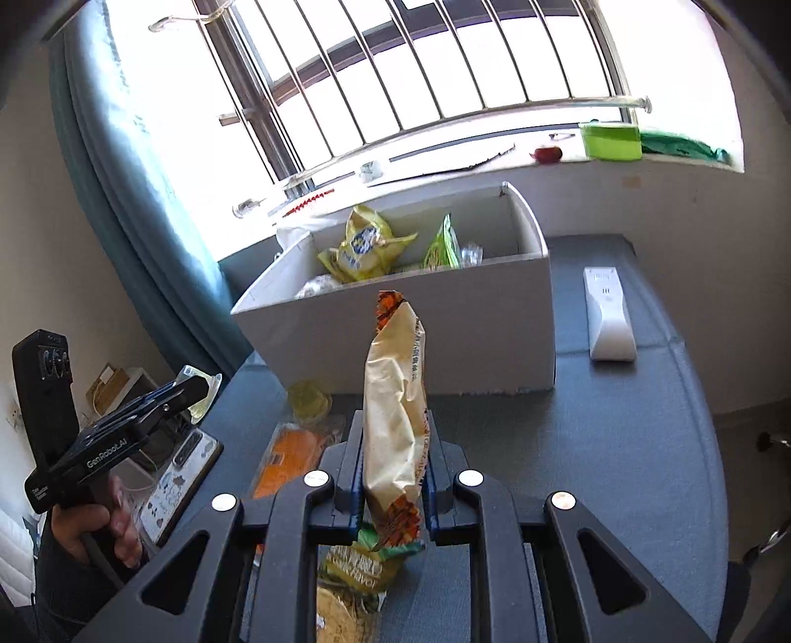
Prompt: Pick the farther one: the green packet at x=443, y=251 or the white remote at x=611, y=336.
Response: The green packet.

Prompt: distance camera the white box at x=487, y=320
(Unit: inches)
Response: Approx. 7.8 inches.

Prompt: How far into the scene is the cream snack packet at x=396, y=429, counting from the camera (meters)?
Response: Approx. 0.078 meters.

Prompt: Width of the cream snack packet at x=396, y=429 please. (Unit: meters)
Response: Approx. 0.017 meters.

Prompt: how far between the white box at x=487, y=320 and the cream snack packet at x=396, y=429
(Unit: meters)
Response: Approx. 0.141 meters.

